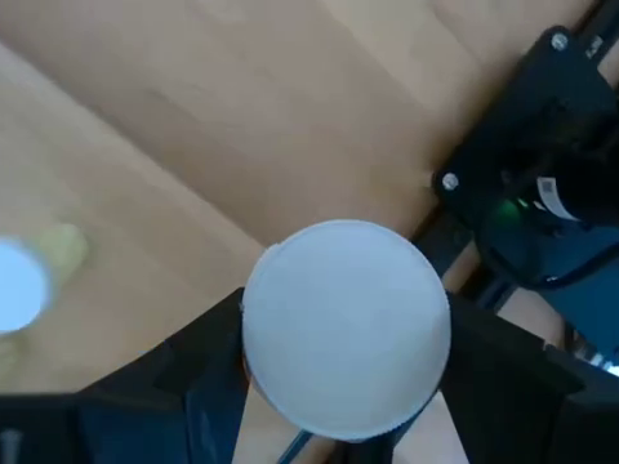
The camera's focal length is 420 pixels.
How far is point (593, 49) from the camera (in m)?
0.255
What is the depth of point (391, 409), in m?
0.086
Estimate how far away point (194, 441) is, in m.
0.060
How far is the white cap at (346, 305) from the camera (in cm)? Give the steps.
Actual span ≈ 4.5 cm
Opposite edges: (346, 221), (346, 438)
Apparent span = 438 - 221 = 217 px
Depth = focal length × actual span / apparent span = 420 × 4.5 / 217 = 8.7 cm
